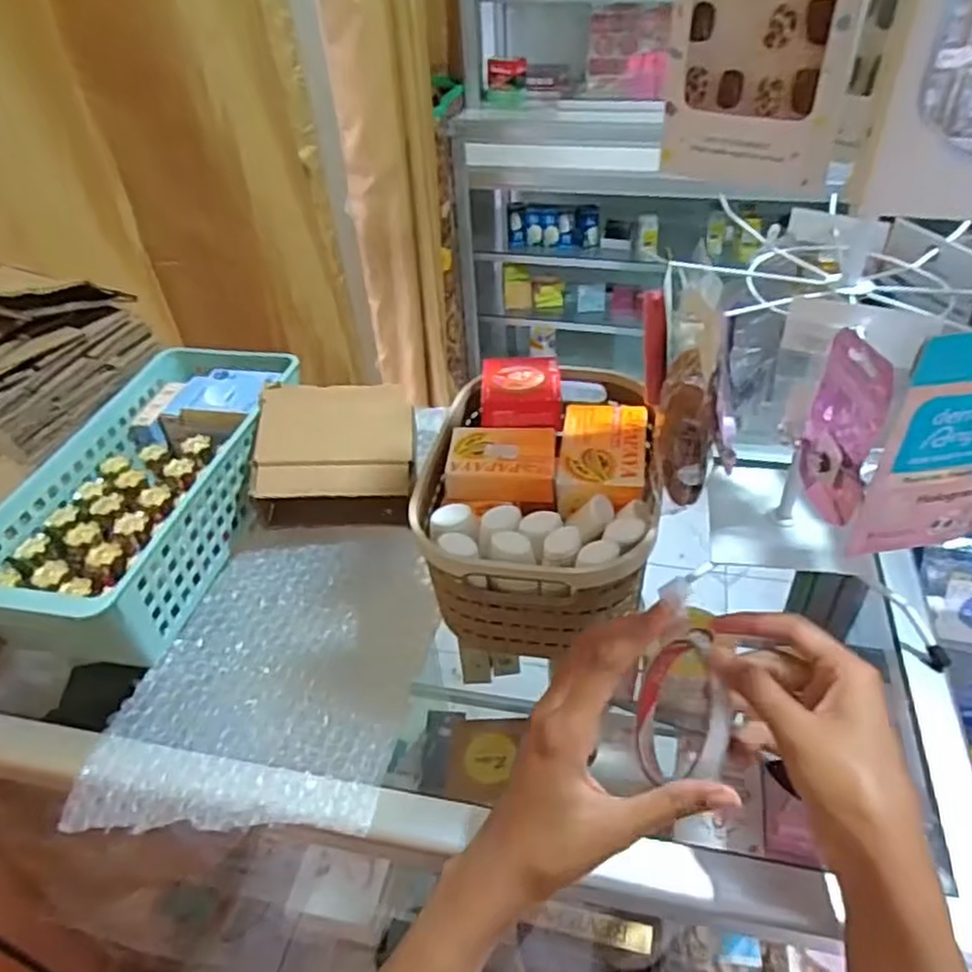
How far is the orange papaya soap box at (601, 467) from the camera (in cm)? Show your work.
Edges: (571, 404), (571, 515)
Real size ≈ 8.2 cm
Apparent size = 515 - 404 = 111 px
Focal length ≈ 700 px
Distance from the camera = focal length · real size / apparent size = 700 · 8.2 / 111 = 51.7 cm
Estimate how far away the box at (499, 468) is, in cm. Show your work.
Edges: (445, 468), (555, 468)
Real size ≈ 7.9 cm
Apparent size = 555 - 445 = 110 px
Distance from the camera = focal length · real size / apparent size = 700 · 7.9 / 110 = 50.3 cm
